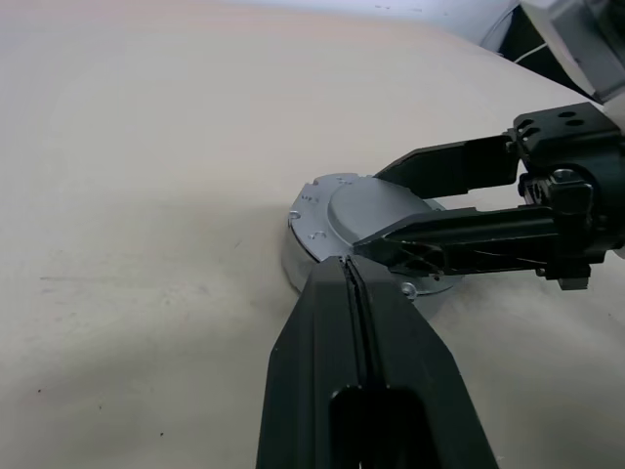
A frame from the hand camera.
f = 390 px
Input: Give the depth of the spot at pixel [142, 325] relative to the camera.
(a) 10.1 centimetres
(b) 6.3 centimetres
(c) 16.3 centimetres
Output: c
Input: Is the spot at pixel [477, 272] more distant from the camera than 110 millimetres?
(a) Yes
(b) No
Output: a
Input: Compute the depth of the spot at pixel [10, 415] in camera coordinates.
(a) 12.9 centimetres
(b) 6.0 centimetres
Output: a
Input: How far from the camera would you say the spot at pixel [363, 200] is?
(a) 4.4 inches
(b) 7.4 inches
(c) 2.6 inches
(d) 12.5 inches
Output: b
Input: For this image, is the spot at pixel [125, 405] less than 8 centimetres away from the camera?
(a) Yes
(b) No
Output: b
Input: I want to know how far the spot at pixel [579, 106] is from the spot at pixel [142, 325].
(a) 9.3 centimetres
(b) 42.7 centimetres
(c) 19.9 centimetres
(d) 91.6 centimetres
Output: c
